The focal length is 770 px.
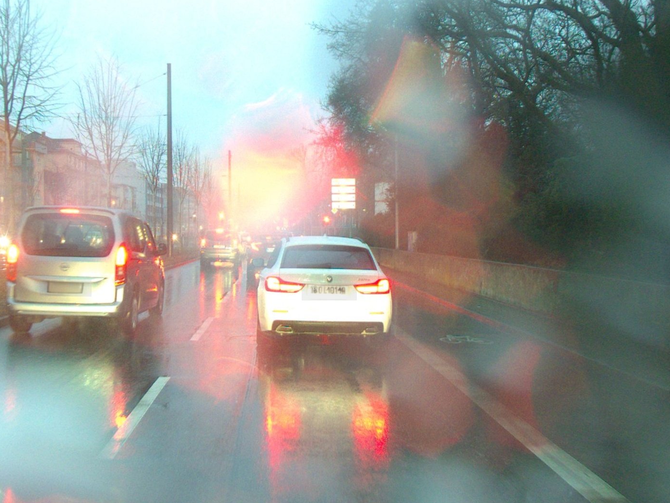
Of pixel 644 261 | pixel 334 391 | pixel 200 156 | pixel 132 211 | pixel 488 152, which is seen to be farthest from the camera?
pixel 200 156

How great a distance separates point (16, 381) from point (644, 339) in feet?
27.2

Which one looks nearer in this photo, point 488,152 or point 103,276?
point 103,276

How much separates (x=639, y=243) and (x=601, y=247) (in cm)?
223

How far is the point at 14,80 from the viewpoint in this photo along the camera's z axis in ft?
53.6

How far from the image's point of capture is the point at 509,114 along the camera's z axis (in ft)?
70.7

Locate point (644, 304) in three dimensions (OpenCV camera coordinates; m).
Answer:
(4.09, 0.66, 10.49)

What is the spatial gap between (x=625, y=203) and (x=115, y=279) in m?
8.81

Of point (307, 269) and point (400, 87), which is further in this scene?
point (400, 87)

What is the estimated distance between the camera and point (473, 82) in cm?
2687

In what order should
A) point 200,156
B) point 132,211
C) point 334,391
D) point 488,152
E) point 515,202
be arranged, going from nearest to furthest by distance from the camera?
point 334,391 → point 132,211 → point 515,202 → point 488,152 → point 200,156

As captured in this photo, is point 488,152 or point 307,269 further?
point 488,152

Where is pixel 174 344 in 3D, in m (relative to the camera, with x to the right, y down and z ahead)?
(-2.15, 1.19, 10.32)

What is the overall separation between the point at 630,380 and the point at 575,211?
870cm

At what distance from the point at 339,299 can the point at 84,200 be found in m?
3.62

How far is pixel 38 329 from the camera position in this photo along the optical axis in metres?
9.96

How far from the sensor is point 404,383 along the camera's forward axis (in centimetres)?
974

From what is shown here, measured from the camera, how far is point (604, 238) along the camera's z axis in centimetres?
1474

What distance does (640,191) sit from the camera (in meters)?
13.1

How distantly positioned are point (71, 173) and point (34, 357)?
2.36 m

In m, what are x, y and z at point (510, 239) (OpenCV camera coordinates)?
(4.69, -0.32, 21.08)

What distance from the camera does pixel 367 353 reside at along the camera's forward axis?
9.80 metres

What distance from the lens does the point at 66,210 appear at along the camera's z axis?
34.0ft
